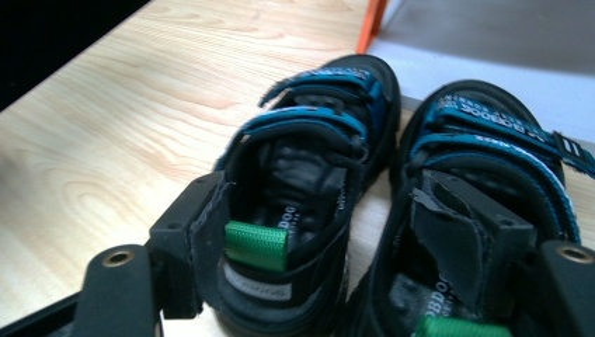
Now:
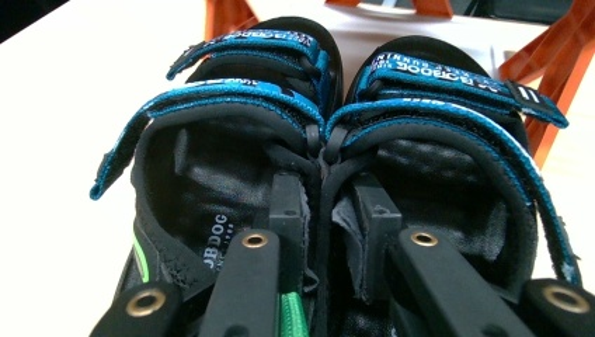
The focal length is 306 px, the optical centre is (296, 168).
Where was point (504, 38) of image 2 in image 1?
out of view
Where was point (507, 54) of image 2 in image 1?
out of view
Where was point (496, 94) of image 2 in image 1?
moved
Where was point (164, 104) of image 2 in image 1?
moved
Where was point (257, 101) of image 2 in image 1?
moved
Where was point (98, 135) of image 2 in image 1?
[262, 60]
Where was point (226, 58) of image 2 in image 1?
moved
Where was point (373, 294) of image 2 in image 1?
on the gripper
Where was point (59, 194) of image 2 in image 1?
[236, 104]
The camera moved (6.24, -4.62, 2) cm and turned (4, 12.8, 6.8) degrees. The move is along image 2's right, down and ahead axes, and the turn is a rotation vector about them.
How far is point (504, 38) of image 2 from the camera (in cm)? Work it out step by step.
In image 1: out of view, so can't triangulate
Estimated depth ≈ 32.8 cm
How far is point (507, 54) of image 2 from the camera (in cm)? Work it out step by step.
In image 1: out of view, so can't triangulate
Estimated depth ≈ 31.1 cm
